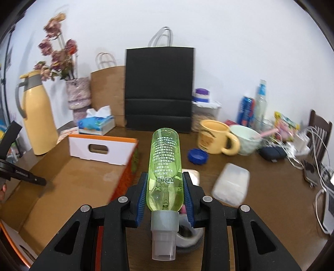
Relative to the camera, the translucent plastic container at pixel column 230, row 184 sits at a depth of 21 cm.
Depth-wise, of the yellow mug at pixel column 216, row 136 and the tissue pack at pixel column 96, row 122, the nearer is the yellow mug.
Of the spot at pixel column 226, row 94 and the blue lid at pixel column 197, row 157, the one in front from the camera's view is the blue lid at pixel column 197, row 157.
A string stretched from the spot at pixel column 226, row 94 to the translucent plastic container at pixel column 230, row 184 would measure 44 cm.
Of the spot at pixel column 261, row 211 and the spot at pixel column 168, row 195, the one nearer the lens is the spot at pixel column 168, row 195.
